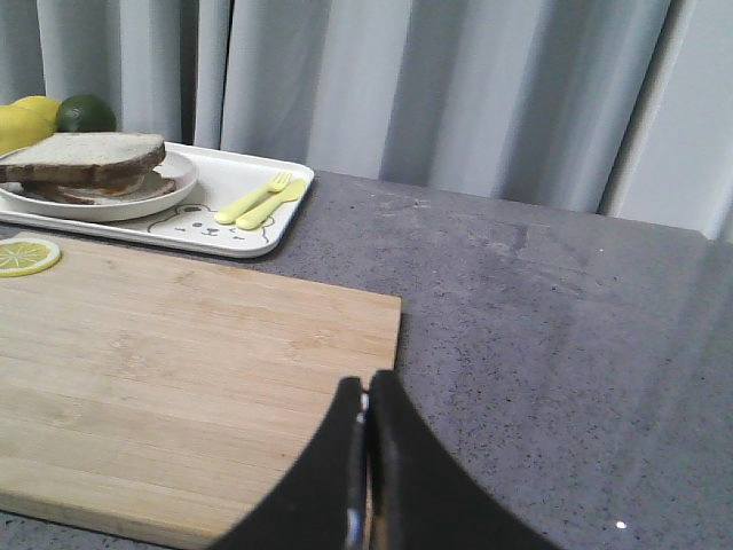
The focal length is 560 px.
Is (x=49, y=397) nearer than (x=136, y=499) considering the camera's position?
No

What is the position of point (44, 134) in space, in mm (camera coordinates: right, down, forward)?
(-363, -145, 648)

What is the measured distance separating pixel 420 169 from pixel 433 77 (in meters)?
0.125

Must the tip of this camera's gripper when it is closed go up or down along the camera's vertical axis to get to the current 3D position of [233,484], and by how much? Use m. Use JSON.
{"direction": "down", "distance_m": 0.079}

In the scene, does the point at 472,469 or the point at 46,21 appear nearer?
the point at 472,469

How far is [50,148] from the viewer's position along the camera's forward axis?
571mm

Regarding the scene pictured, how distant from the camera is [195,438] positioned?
0.999 ft

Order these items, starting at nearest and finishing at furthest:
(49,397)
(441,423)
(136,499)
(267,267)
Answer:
1. (136,499)
2. (49,397)
3. (441,423)
4. (267,267)

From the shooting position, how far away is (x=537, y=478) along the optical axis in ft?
1.089

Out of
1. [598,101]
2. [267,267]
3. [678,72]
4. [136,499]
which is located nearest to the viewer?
[136,499]

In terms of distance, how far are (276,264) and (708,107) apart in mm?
550

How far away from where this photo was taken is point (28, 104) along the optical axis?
66.7cm

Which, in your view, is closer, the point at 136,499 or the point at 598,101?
the point at 136,499

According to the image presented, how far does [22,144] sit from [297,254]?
1.132ft

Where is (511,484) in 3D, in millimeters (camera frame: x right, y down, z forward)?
(85, 128, 326)

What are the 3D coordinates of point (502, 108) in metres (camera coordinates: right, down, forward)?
(0.181, -0.199, 0.735)

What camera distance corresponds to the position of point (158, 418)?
31.4cm

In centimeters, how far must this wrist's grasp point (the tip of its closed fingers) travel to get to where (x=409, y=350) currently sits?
31.6

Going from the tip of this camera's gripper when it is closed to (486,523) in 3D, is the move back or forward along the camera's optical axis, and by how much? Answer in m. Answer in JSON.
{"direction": "back", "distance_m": 0.053}

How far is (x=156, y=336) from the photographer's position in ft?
1.243

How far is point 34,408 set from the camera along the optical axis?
0.310 m

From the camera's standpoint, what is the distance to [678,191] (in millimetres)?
730

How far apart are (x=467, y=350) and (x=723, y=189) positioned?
49.1 centimetres

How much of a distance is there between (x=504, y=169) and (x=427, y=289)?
0.322 m

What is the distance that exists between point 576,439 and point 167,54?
672mm

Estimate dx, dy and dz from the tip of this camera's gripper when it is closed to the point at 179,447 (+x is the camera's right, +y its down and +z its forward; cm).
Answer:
(-10.0, 6.6, 18.2)

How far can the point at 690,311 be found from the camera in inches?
21.51
